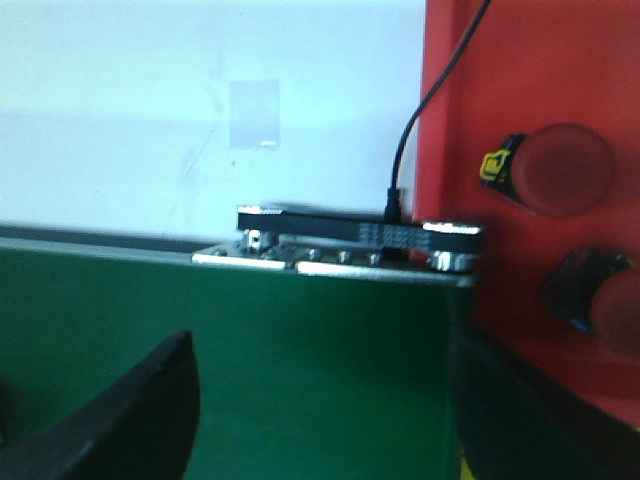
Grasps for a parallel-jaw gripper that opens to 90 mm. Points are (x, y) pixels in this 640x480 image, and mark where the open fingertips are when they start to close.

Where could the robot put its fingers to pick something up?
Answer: [[530, 108], [551, 241]]

